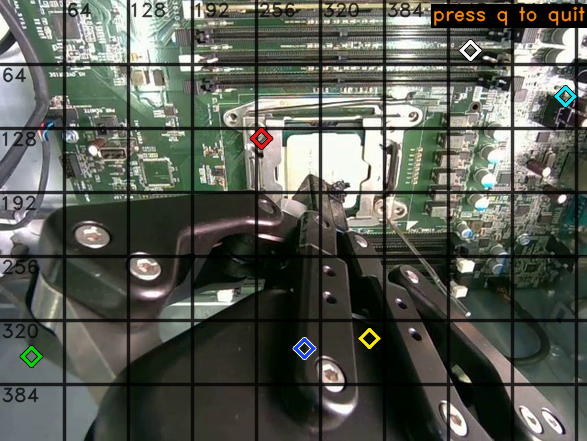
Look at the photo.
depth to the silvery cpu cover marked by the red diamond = 188mm.
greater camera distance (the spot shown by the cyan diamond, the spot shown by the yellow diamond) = The spot shown by the cyan diamond.
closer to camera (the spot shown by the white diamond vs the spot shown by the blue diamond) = The spot shown by the blue diamond.
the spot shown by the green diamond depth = 207mm.
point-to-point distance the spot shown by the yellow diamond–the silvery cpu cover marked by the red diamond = 129mm.
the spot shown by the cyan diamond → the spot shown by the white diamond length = 59mm.
